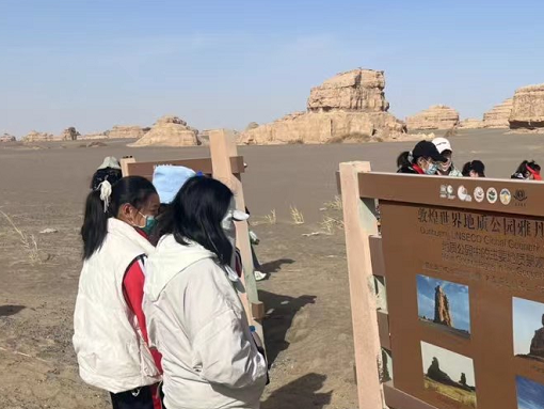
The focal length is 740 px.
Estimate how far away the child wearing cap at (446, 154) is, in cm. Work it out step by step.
Opposite edges: (442, 137), (449, 176)
Actual size ≈ 37.4 cm
Size in pixels = √((449 − 442)² + (176 − 137)²) = 40 px
Depth = focal length × actual size / size in pixels = 740 × 37.4 / 40 = 691.9 cm
